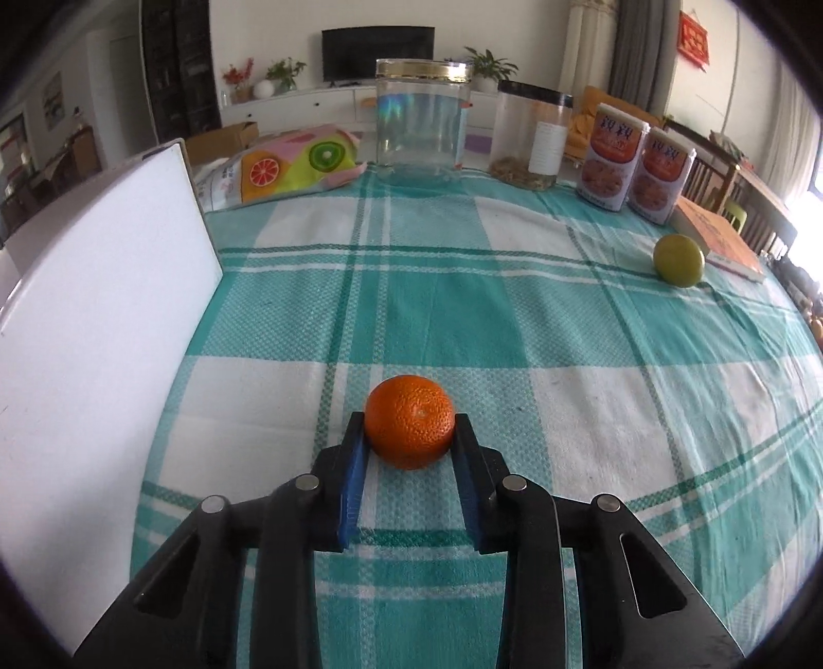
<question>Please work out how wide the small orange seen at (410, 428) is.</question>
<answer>Around 3.1cm</answer>
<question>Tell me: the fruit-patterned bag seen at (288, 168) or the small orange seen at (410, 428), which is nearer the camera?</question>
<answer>The small orange</answer>
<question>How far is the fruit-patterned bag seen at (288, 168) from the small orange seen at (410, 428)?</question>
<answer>Around 25.9cm</answer>
